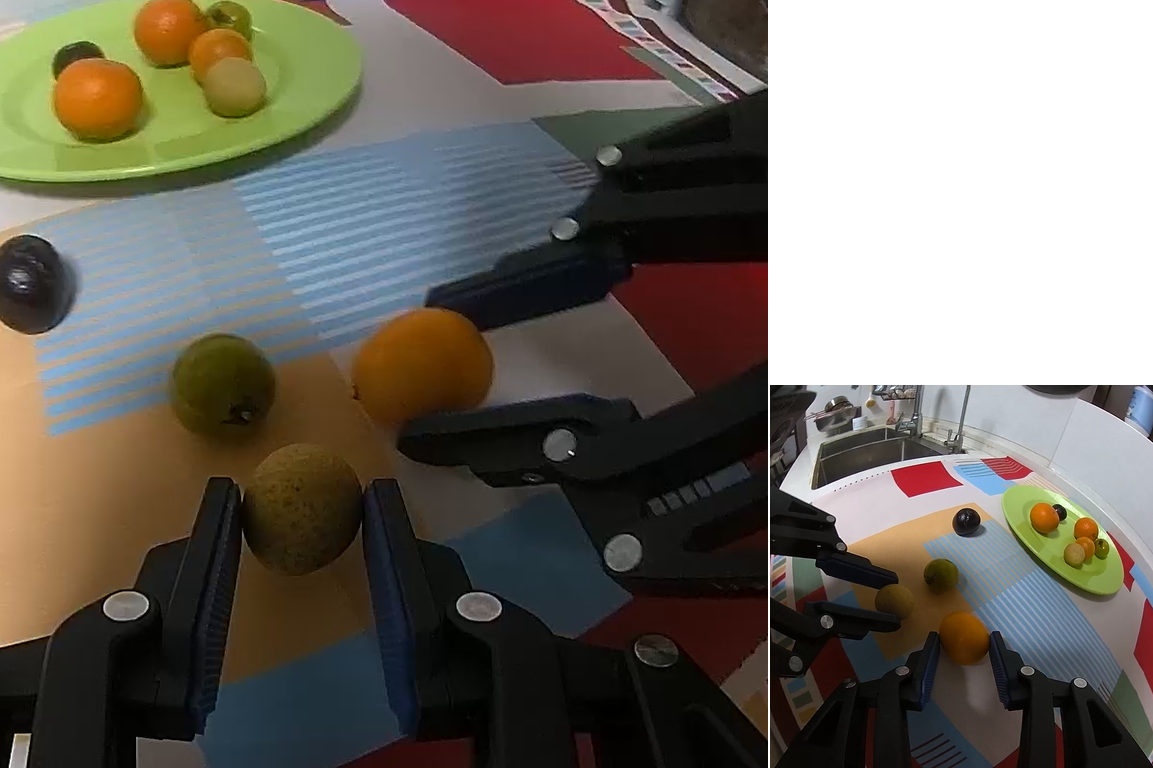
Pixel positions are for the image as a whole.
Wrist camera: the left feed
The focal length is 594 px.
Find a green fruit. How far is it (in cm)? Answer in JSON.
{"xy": [223, 386], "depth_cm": 14.3}
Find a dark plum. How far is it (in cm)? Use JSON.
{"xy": [31, 297], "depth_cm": 16.7}
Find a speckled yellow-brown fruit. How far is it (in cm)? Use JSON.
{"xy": [302, 511], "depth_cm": 11.2}
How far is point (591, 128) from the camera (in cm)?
28.3
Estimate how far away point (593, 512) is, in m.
0.098
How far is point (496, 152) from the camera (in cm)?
25.6
